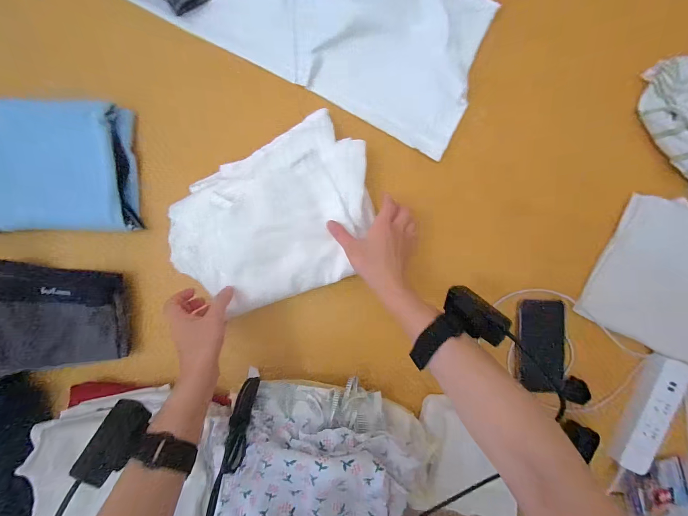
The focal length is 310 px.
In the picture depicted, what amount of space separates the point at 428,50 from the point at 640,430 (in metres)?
0.667

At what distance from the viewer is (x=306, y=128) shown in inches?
17.83

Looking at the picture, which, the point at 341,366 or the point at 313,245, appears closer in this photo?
the point at 313,245

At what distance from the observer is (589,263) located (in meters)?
0.507

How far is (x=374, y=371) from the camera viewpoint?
0.514 meters

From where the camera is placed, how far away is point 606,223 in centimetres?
49.5

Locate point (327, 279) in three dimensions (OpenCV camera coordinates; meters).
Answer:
(-0.024, 0.032, 0.447)

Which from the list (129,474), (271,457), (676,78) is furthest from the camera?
(676,78)

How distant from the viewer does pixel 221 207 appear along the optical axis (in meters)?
0.405

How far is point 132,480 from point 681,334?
2.533ft

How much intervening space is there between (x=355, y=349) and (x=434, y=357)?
0.233 meters

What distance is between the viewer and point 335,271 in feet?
1.458

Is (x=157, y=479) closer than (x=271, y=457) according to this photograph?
Yes

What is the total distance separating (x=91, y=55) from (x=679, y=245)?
1.292 meters

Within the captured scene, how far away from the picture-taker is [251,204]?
40.4cm

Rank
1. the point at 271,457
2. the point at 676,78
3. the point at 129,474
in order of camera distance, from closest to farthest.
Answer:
the point at 129,474
the point at 271,457
the point at 676,78

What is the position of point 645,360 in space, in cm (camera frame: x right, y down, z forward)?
(46.8, 16.0, 48.0)

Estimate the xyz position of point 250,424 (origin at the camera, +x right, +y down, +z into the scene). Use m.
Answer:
(-0.129, 0.229, 0.425)

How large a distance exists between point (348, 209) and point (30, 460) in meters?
0.511

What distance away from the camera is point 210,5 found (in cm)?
47.5

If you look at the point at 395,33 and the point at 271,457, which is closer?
the point at 271,457

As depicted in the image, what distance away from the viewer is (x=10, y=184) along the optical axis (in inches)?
19.23

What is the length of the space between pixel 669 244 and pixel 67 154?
1.090 meters
